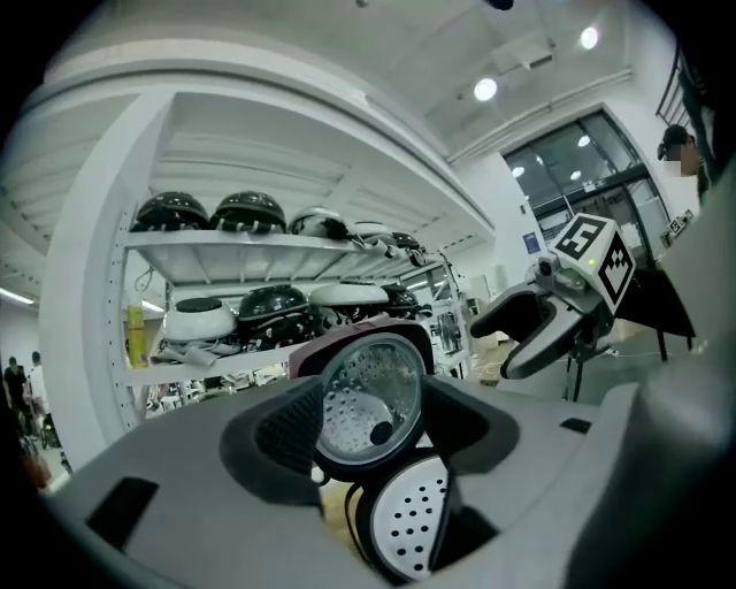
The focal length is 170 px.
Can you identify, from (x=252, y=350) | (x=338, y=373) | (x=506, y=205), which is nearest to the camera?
(x=338, y=373)

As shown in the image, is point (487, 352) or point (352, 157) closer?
point (352, 157)

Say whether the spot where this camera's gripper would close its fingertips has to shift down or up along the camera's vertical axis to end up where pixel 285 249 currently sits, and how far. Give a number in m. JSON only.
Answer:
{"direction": "up", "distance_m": 0.227}

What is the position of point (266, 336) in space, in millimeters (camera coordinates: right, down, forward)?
(-345, 150, 512)

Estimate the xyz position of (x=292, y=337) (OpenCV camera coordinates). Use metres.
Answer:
(-0.277, 0.166, 0.573)

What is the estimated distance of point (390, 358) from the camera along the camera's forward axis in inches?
11.00

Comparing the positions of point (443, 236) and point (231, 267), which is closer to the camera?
point (231, 267)

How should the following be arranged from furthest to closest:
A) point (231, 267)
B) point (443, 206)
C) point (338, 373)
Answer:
point (443, 206) > point (231, 267) > point (338, 373)

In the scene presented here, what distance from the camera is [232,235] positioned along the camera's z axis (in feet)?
1.622

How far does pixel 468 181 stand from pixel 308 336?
550.5 centimetres

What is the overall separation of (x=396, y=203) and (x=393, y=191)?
0.257 meters

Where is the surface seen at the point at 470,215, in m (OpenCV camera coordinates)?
(1.556, -1.176, 2.371)

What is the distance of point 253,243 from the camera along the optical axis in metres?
0.544

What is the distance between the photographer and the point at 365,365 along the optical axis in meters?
0.253

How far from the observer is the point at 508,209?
10.729 ft

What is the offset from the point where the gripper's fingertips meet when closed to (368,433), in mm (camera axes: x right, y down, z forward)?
(-12, 186, 134)

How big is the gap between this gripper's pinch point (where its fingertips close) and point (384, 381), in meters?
0.194

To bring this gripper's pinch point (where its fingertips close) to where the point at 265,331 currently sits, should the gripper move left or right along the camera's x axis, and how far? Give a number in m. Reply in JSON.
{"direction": "left", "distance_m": 0.359}

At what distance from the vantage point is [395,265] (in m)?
1.398

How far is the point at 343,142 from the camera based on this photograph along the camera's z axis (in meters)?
0.956

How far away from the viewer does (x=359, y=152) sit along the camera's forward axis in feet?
3.512

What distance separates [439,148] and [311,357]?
5.416m

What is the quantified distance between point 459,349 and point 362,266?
3.712 feet

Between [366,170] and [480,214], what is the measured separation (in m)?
2.743

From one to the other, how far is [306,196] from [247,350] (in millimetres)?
1752

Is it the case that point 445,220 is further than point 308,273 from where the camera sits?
Yes

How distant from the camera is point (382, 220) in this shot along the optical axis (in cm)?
261.2
